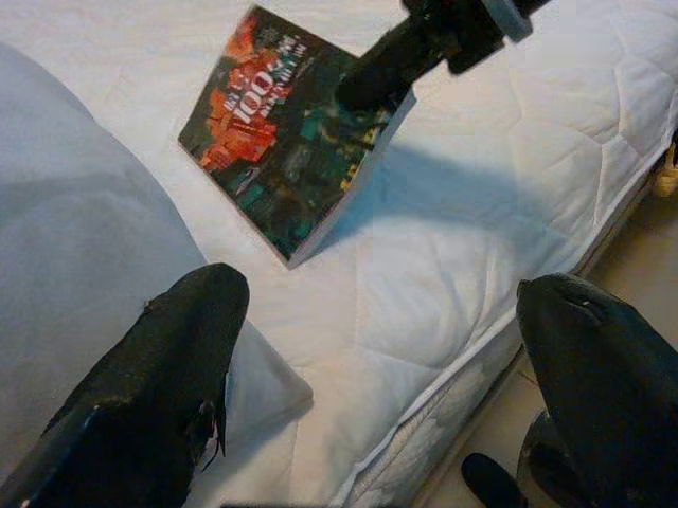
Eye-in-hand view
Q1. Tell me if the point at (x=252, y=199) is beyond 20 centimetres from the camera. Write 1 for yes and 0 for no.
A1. 1

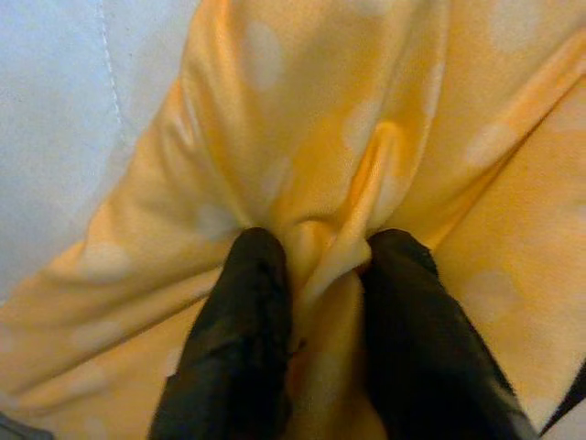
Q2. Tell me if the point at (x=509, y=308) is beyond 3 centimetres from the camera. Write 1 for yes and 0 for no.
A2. 1

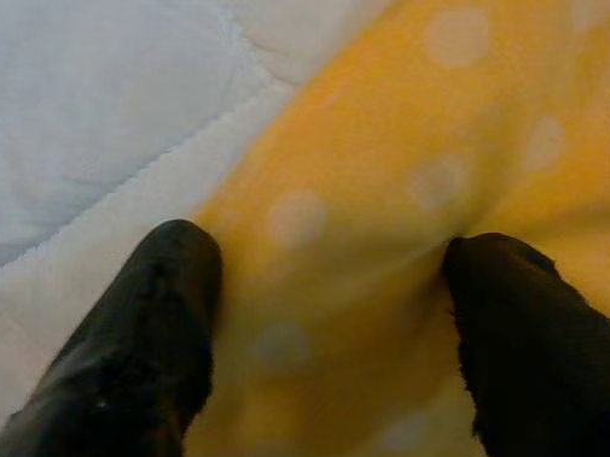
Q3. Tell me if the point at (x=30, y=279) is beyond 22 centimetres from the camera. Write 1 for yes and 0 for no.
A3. 0

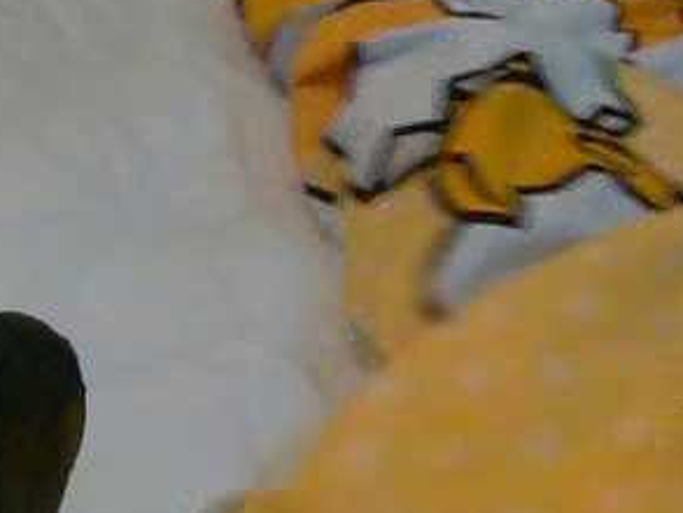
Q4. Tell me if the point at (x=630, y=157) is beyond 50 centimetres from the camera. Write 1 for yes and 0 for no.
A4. 0

